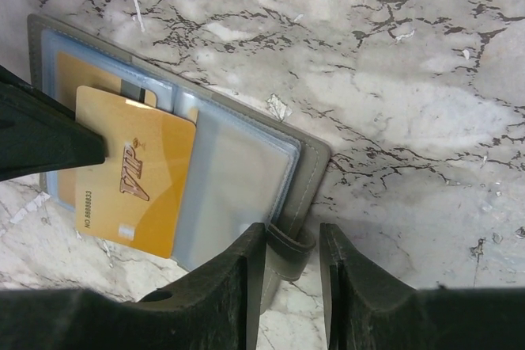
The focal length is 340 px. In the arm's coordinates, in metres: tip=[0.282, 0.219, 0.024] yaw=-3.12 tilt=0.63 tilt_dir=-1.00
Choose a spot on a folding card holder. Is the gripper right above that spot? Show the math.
Folding card holder: pixel (241, 181)
Going straight down, the gripper lands at: (301, 220)
Offset right in the picture ≈ -0.029 m
Offset up in the picture ≈ 0.017 m
Picture right, in the arm's axes = (cos(yaw), sin(yaw)) = (cos(-3.12), sin(-3.12)) = (-1.000, -0.022)
Picture up, in the arm's axes = (-sin(yaw), cos(yaw)) = (0.022, -1.000)
Move = offset right × picture right + offset up × picture up = -0.029 × (-1.000, -0.022) + 0.017 × (0.022, -1.000) = (0.029, -0.016) m
New position = tip + move = (0.282, 0.219) + (0.029, -0.016) = (0.311, 0.203) m
Length of the move = √(0.029² + (-0.016)²) = 0.033 m
Lined up (within 0.02 m)? 0.033 ≥ 0.02, so no
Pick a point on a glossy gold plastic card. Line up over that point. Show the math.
Glossy gold plastic card: pixel (133, 181)
Going straight down, the gripper lands at: (301, 220)
Offset right in the picture ≈ -0.087 m
Offset up in the picture ≈ 0.013 m
Picture right, in the arm's axes = (cos(yaw), sin(yaw)) = (cos(-3.12), sin(-3.12)) = (-1.000, -0.022)
Picture up, in the arm's axes = (-sin(yaw), cos(yaw)) = (0.022, -1.000)
Move = offset right × picture right + offset up × picture up = -0.087 × (-1.000, -0.022) + 0.013 × (0.022, -1.000) = (0.087, -0.011) m
New position = tip + move = (0.282, 0.219) + (0.087, -0.011) = (0.369, 0.208) m
Length of the move = √(0.087² + (-0.011)²) = 0.088 m
Lined up before the move (within 0.02 m)? 0.088 ≥ 0.02, so no
